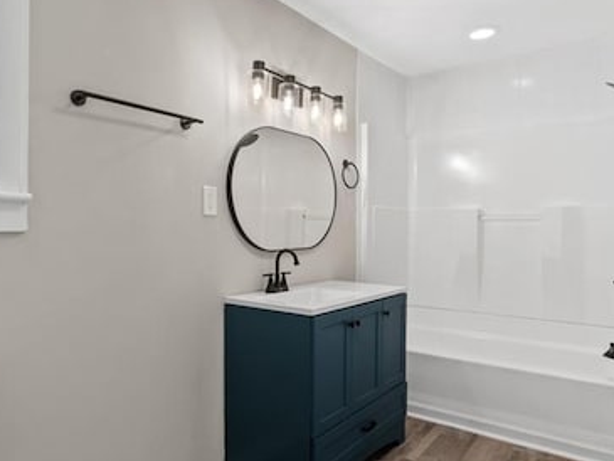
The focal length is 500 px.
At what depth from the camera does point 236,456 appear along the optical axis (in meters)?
2.15

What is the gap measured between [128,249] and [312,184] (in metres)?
1.24

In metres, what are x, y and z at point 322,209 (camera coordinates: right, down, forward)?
(0.08, -0.12, 2.85)

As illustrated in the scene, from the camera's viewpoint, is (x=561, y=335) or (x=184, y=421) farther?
(x=561, y=335)

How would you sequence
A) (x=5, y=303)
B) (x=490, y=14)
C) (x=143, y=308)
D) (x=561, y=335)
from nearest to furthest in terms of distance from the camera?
(x=5, y=303) → (x=143, y=308) → (x=490, y=14) → (x=561, y=335)

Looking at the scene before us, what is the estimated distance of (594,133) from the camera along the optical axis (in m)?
3.26

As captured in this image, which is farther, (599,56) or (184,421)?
(599,56)

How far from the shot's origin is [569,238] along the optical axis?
3.32 metres

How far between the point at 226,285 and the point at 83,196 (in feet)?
2.57

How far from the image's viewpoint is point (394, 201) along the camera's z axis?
3.72 metres

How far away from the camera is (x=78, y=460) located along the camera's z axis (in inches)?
63.4

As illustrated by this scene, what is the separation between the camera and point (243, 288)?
7.55 feet

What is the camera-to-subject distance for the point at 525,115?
3487 millimetres

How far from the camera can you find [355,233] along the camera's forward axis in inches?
127

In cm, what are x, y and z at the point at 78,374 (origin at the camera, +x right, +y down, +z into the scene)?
(-76, 48, 161)

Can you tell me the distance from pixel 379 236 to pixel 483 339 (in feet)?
3.31

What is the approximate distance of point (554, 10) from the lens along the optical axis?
2.75m

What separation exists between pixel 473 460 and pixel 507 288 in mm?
1355

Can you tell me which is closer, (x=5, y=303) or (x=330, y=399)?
(x=5, y=303)

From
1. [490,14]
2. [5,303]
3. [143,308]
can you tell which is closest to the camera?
[5,303]

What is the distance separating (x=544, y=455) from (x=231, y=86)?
92.6 inches

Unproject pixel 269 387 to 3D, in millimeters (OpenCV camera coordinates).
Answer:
(-157, 640, 2045)

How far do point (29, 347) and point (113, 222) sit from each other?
1.59 ft
